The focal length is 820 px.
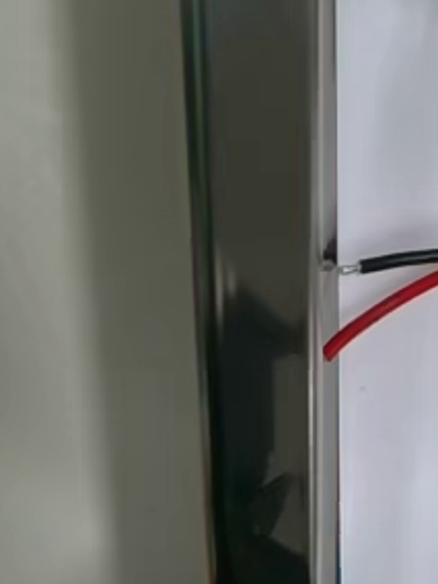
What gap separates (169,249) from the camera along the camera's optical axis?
11.0 cm

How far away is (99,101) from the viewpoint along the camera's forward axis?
0.329 ft

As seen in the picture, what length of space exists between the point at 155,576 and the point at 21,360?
43mm

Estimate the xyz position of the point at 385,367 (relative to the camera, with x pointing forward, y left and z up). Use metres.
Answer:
(0.126, -0.026, -0.012)

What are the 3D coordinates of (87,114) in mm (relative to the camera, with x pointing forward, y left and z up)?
(100, 16, 22)

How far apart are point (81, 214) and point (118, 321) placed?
0.052ft

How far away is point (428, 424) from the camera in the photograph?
0.132 metres

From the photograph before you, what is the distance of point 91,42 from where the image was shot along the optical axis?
9.7 centimetres

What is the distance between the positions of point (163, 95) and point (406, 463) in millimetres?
73

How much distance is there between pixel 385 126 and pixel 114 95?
0.038 meters

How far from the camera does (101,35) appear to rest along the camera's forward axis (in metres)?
0.098

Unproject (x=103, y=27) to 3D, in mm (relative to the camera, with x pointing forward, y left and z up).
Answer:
(97, 14, 32)

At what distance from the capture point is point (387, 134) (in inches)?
4.40

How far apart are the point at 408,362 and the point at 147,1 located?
67 millimetres

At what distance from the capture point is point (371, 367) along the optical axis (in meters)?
0.125

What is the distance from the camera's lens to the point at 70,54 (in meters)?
0.097

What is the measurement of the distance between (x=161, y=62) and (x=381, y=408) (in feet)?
0.209

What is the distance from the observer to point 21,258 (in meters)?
0.103
